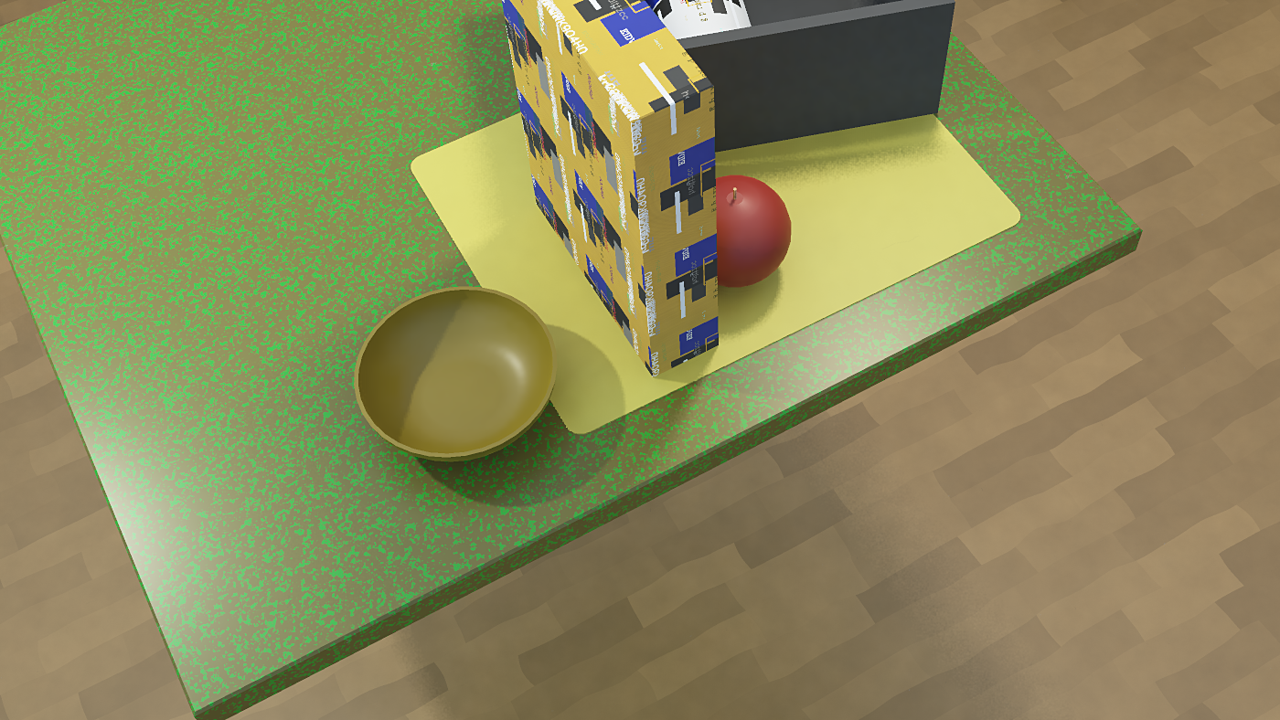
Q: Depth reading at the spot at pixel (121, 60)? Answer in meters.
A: approximately 1.33m
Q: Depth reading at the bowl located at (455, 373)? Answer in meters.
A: approximately 1.13m
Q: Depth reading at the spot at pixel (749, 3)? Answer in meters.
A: approximately 1.32m
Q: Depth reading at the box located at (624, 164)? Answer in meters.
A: approximately 0.94m
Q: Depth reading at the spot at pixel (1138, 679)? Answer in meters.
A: approximately 1.72m
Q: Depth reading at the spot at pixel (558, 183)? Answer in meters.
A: approximately 1.12m
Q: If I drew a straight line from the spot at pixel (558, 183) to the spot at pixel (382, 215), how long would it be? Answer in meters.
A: approximately 0.18m
